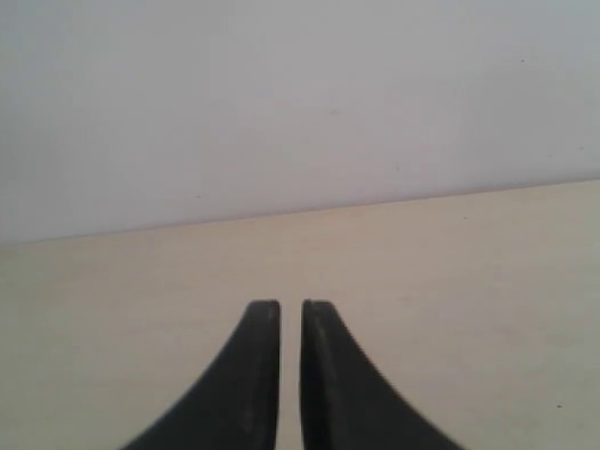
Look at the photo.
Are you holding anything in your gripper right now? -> No, there is nothing visible between your gripper's fingers.
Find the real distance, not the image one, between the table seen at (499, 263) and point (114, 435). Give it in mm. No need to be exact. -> Around 388 millimeters.
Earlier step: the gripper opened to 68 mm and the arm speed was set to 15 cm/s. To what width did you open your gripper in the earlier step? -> 68 mm
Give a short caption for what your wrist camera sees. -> Dark gripper over a bare beige surface
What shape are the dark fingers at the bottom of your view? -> Tapered, roughly triangular
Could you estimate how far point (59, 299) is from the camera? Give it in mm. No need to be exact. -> Around 561 millimeters.
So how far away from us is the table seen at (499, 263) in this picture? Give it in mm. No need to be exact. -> Around 576 millimeters.
